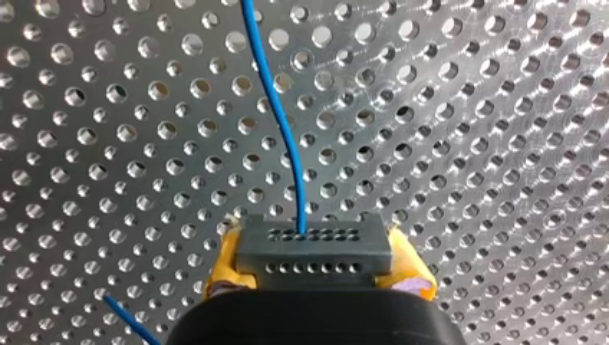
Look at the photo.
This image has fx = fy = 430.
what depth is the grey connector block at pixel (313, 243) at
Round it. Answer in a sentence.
Along the camera's viewing axis, the grey connector block at pixel (313, 243) is 12 cm out.
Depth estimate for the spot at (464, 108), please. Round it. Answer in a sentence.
From the viewpoint of this photo, the spot at (464, 108) is 22 cm away.
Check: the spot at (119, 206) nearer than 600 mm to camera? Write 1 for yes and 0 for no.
1
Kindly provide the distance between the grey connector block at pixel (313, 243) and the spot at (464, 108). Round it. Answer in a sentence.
The grey connector block at pixel (313, 243) and the spot at (464, 108) are 14 cm apart.
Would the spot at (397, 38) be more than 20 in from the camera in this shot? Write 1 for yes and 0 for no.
0
